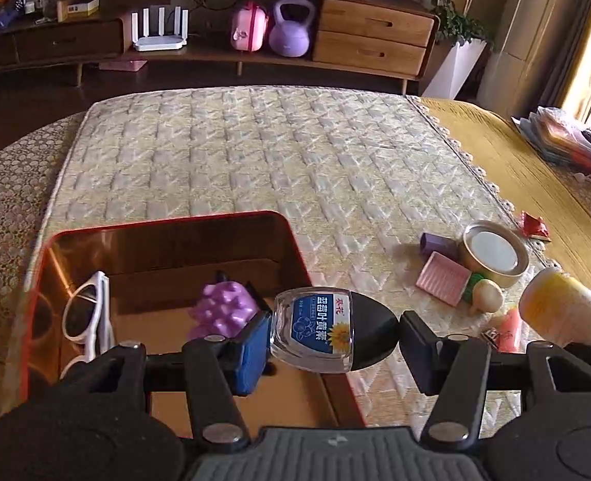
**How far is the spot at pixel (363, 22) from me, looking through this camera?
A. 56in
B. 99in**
A.

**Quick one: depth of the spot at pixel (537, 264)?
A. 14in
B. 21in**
A.

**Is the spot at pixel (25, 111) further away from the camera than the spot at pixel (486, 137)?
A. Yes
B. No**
A.

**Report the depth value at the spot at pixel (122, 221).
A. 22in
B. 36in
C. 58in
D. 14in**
D.

